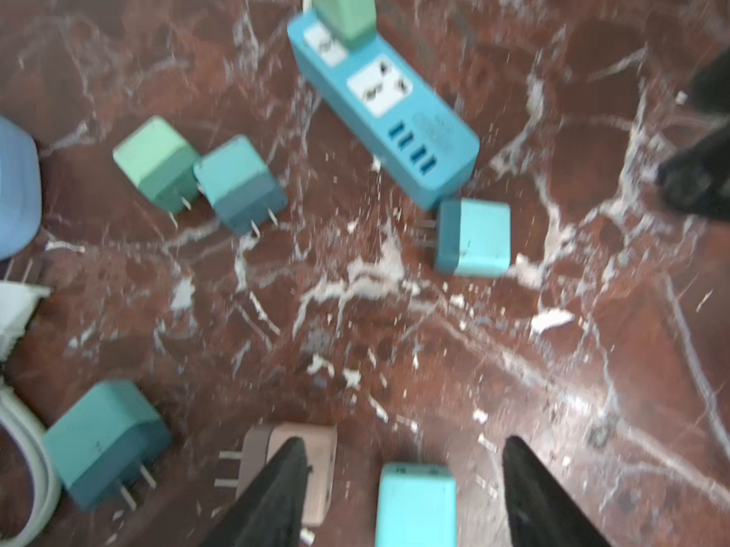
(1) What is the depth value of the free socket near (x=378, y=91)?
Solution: Roughly 0.225 meters.
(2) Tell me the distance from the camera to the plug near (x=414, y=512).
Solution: The camera is 0.171 meters from the plug near (x=414, y=512).
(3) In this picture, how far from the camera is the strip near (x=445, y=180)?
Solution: Roughly 0.207 meters from the viewpoint.
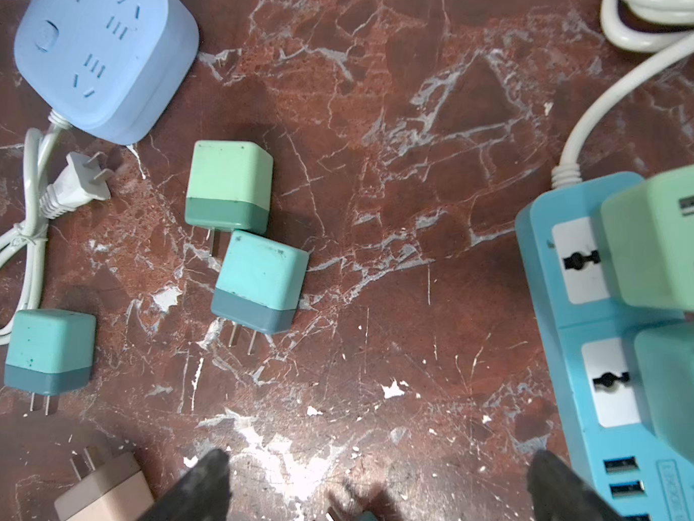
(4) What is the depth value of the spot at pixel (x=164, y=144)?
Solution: Roughly 0.244 meters.
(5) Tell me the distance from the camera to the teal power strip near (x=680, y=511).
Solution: The camera is 0.126 meters from the teal power strip near (x=680, y=511).
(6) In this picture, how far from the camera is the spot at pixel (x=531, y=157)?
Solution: Roughly 0.177 meters from the viewpoint.
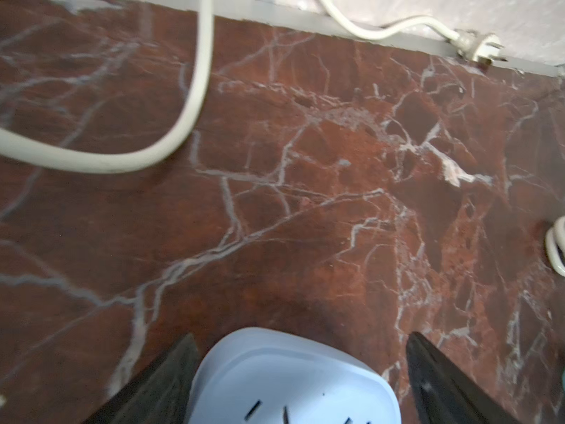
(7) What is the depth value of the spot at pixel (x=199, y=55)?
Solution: Roughly 0.123 meters.
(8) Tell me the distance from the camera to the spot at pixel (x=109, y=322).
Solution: The camera is 0.107 meters from the spot at pixel (x=109, y=322).
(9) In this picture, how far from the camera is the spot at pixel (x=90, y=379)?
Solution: Roughly 0.102 meters from the viewpoint.
